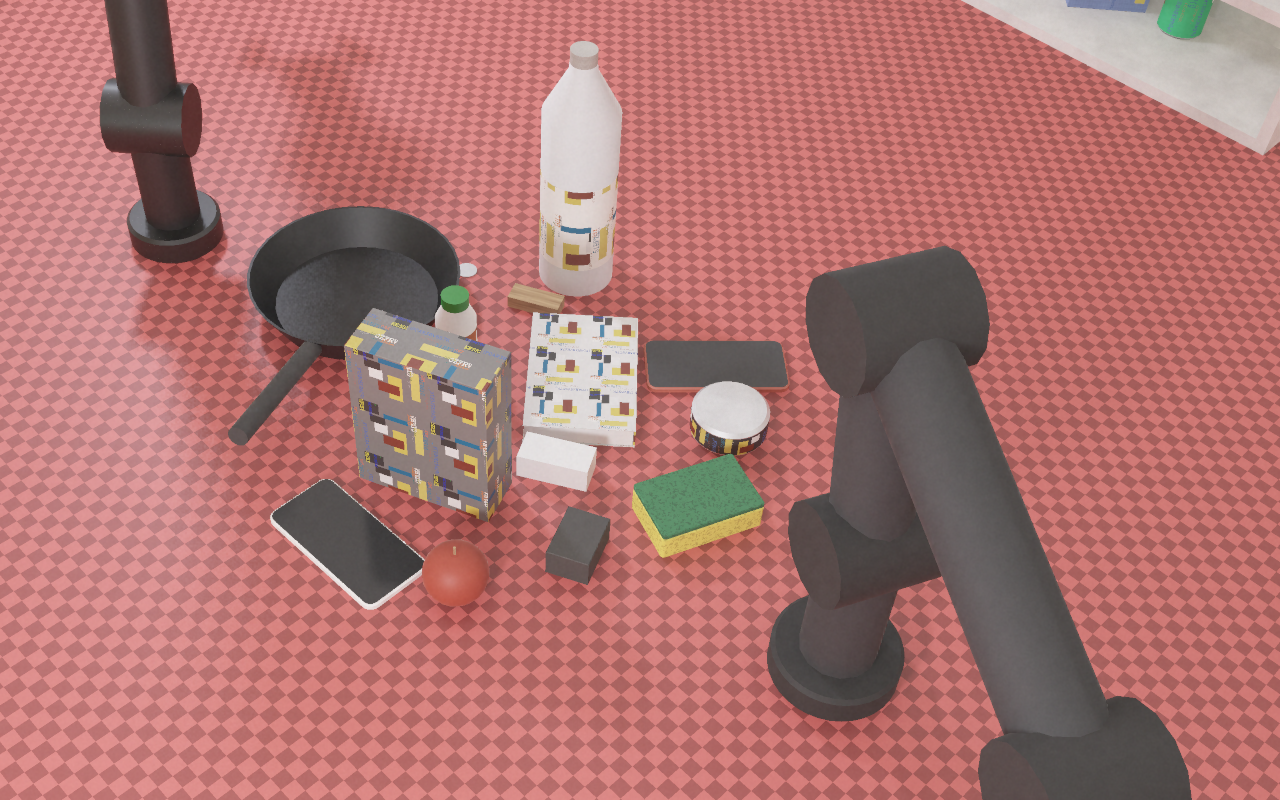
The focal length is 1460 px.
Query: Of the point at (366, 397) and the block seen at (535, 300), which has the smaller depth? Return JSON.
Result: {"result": "point at (366, 397)"}
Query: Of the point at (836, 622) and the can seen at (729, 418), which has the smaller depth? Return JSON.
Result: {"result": "point at (836, 622)"}
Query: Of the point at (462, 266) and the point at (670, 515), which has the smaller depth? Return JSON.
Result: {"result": "point at (670, 515)"}
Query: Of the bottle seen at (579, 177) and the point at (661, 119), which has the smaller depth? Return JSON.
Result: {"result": "bottle seen at (579, 177)"}
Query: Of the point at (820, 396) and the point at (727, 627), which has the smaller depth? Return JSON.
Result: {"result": "point at (727, 627)"}
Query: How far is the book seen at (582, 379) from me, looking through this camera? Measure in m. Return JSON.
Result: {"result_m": 1.59}
